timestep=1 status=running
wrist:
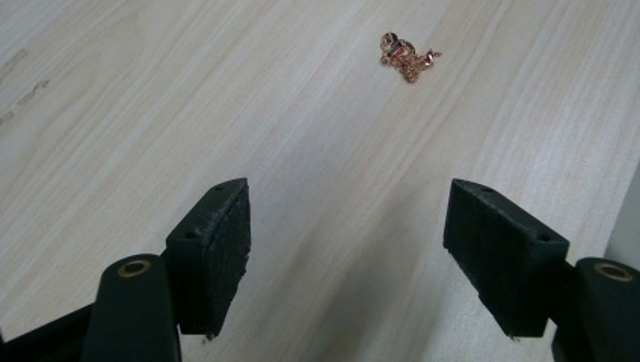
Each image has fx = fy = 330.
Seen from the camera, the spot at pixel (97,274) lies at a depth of 13.9 centimeters.
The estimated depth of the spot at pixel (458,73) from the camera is 15.7 centimeters.
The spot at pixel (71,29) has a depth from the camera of 18.0 centimeters.
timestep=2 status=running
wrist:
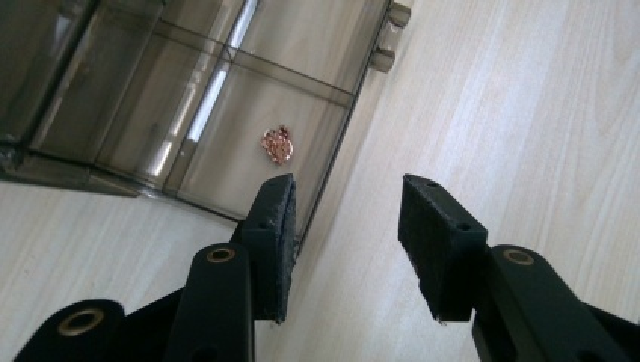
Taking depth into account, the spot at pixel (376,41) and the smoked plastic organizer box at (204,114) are 9.3 centimeters apart.
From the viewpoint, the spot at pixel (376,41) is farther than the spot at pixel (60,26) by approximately 6.1 centimeters.
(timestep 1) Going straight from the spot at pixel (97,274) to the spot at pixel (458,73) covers 18.7 centimeters.
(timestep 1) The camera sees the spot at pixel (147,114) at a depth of 16.1 centimeters.
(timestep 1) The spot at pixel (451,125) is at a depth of 14.9 centimeters.
